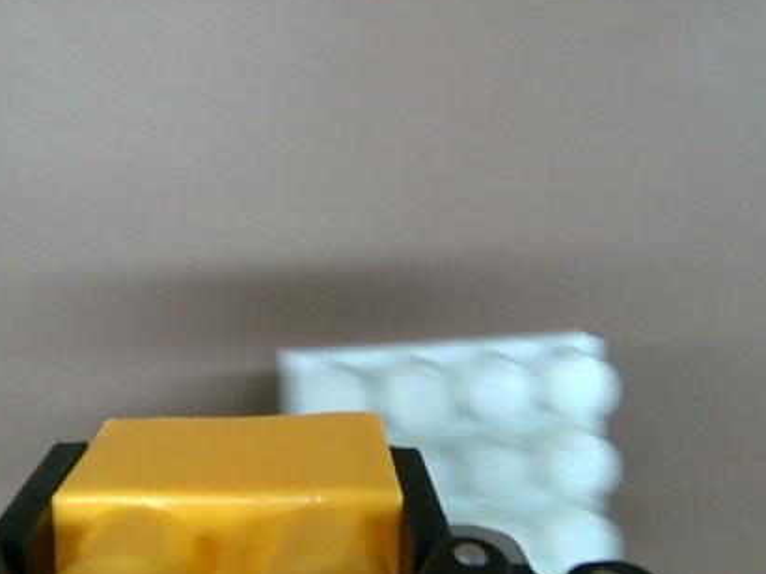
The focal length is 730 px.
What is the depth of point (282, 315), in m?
0.289
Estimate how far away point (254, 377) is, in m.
0.290
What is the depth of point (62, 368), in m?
0.282
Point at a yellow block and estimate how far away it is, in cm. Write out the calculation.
Position in the image: (211, 532)
Opposite edges: (54, 529), (399, 529)
Size in the image = 399 - 54 = 345 px
Actual size ≈ 6.0 cm
Distance = focal length · actual size / size in the image = 730 · 6.0 / 345 = 12.7 cm
